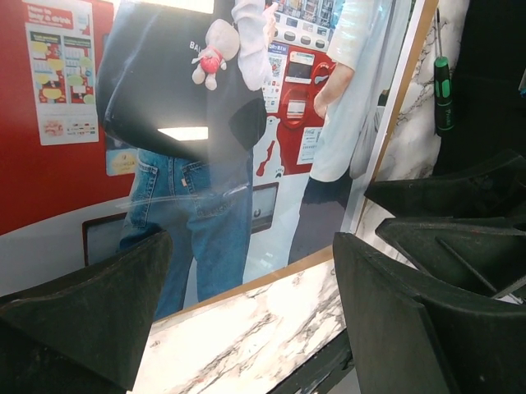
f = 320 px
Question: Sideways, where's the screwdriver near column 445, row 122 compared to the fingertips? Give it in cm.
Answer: Right by 19.6 cm

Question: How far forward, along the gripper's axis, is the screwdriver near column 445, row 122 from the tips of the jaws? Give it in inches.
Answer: 7.8 in

